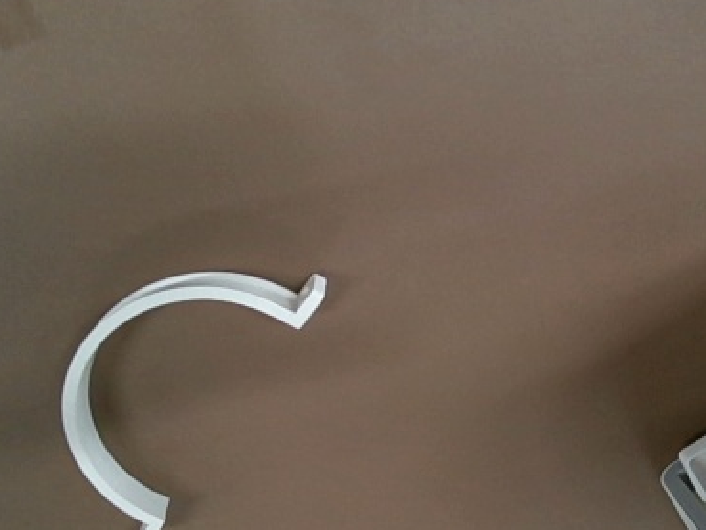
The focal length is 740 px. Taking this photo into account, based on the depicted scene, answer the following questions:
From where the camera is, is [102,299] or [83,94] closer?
[83,94]

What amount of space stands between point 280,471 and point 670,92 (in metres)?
0.32

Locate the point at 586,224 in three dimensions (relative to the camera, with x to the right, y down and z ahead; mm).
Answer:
(137, -24, 427)

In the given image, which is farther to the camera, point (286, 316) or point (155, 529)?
point (155, 529)

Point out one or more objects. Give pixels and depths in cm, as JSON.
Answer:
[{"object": "clip", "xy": [79, 402], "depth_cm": 43.0}]

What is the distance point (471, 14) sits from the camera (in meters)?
0.39

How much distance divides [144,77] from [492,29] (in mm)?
176

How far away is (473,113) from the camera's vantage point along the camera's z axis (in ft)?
1.33

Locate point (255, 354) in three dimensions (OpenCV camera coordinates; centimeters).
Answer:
(-5.6, 5.3, 43.9)

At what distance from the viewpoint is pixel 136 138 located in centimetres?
39.9

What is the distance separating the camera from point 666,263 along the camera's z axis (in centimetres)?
43.7

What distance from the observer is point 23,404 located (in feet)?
1.44

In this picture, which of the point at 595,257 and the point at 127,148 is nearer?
the point at 127,148

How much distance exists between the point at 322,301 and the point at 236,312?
1.91 inches

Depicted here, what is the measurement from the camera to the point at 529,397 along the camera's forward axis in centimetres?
45.9

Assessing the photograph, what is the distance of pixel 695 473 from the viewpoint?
0.46 metres

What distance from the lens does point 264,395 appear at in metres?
0.45

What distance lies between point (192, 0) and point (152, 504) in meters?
0.28
